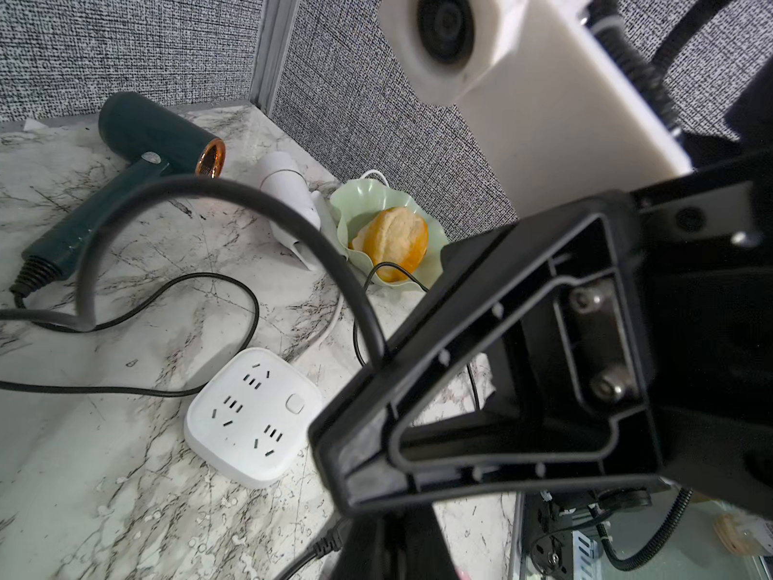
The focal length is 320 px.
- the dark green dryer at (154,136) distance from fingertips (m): 0.431
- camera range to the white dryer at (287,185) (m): 0.422
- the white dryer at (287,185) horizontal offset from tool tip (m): left 0.130
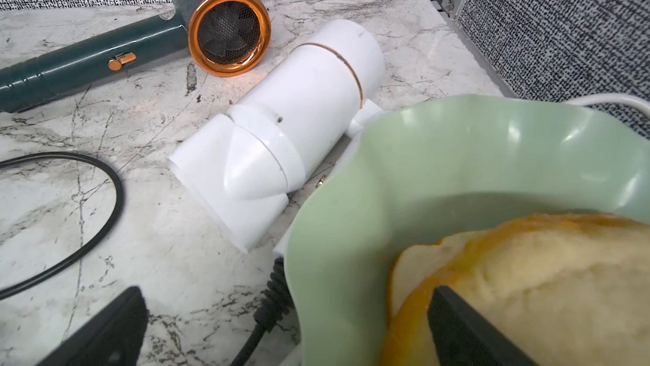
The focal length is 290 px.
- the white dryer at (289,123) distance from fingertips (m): 0.094
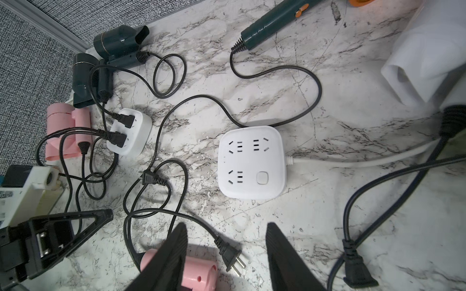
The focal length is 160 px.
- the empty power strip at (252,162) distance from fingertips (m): 0.147
